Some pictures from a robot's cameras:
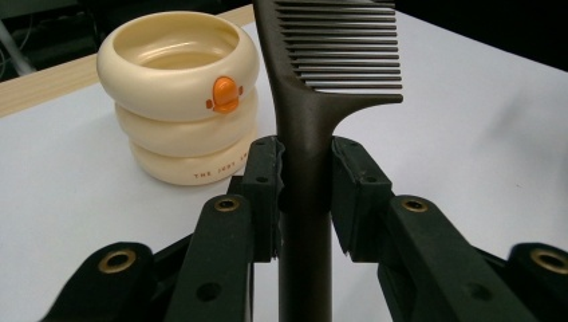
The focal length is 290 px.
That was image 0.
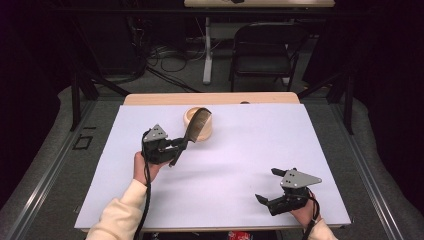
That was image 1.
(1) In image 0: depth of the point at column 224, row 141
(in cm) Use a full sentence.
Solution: The distance from the camera to the point at column 224, row 141 is 20.2 cm.
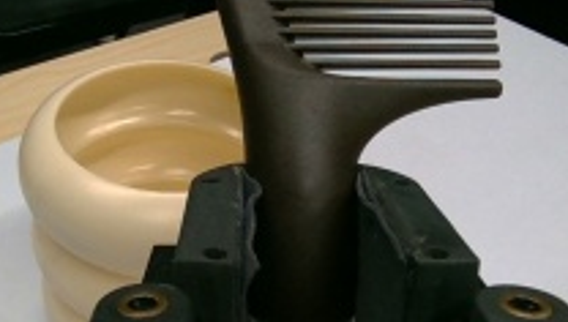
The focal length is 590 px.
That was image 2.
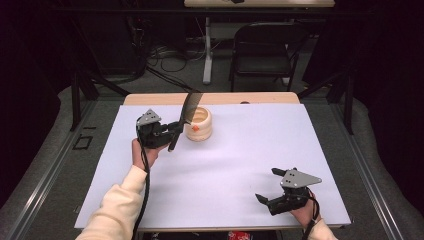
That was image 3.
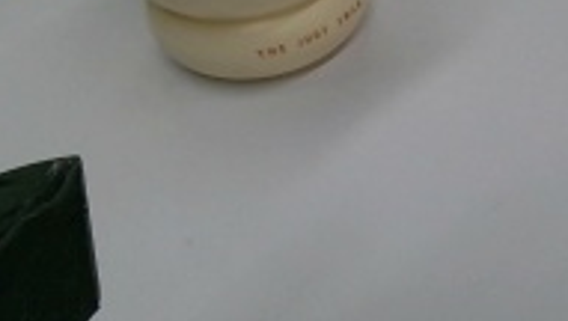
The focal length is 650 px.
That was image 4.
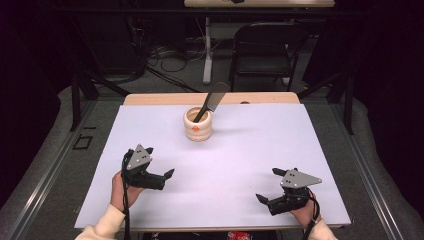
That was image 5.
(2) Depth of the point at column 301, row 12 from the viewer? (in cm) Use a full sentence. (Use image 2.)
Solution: The range from the camera to the point at column 301, row 12 is 10.8 cm.
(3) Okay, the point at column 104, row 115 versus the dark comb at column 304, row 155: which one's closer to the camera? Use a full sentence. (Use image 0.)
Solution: Between the dark comb at column 304, row 155 and the point at column 104, row 115, the nearer to the camera turns out to be the dark comb at column 304, row 155.
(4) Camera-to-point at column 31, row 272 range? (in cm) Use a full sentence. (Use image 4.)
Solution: Along the camera's viewing axis, the point at column 31, row 272 is 8.0 cm out.
